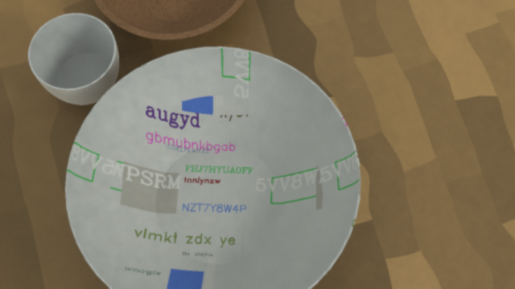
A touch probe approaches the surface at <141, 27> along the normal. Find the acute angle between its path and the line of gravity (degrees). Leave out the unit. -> 48
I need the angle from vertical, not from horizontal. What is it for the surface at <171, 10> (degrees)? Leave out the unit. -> 90
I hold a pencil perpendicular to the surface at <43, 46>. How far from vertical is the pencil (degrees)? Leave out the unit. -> 84
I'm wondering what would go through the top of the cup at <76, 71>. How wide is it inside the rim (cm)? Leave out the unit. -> 5
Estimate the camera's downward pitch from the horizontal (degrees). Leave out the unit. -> 68
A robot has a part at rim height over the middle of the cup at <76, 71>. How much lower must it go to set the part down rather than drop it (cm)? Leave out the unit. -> 4
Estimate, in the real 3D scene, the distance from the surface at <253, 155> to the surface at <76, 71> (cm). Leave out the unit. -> 13
